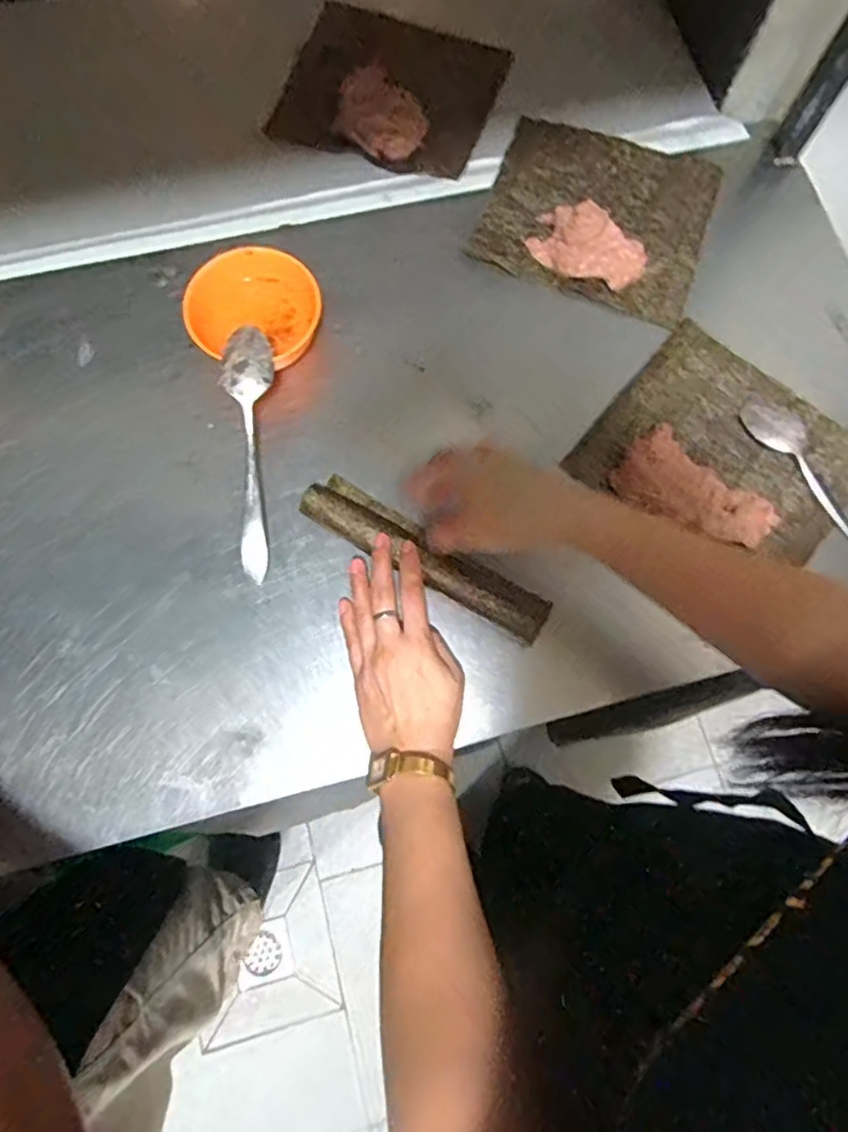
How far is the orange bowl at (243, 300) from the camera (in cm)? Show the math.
Edge pixels: (182, 308), (322, 308)
Physical span across the line of sight ≈ 11.7 cm
Apparent span = 322 − 182 = 140 px
Focal length ≈ 640 px
Distance = focal length × physical span ÷ apparent span = 640 × 11.7 ÷ 140 = 53.5 cm
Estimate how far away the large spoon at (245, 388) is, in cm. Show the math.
Edge pixels: (247, 327), (247, 575)
Physical span across the line of sight ≈ 19.1 cm
Apparent span = 575 − 327 = 248 px
Distance = focal length × physical span ÷ apparent span = 640 × 19.1 ÷ 248 = 49.3 cm
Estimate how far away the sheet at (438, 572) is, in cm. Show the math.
Edge pixels: (308, 489), (542, 629)
Physical span across the line of sight ≈ 20.8 cm
Apparent span = √((542 − 308)² + (629 − 489)²) = 273 px
Distance = focal length × physical span ÷ apparent span = 640 × 20.8 ÷ 273 = 48.8 cm
